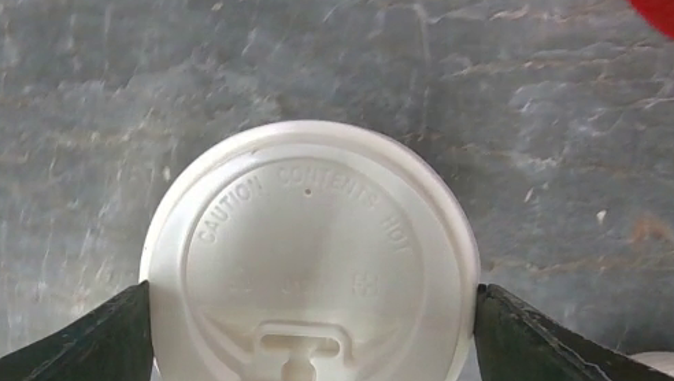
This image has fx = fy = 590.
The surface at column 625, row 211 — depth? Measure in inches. 10.3 in.
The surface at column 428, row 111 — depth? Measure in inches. 10.2 in.
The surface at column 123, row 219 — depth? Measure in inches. 10.3 in.
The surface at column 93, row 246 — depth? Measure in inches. 10.3 in.
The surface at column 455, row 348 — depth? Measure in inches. 5.6 in.
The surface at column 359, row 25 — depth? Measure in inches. 10.2 in.
